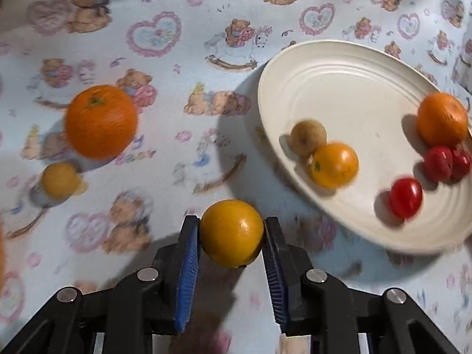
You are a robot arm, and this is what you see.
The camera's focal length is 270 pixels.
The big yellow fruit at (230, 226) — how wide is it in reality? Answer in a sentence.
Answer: Side to side, the width of the big yellow fruit at (230, 226) is about 2.7 cm.
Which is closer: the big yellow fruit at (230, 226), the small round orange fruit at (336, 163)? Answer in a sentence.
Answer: Comparing how far the big yellow fruit at (230, 226) and the small round orange fruit at (336, 163) are from the camera, the nearer is the big yellow fruit.
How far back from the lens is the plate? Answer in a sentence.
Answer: The photo places the plate at a depth of 20.8 cm.
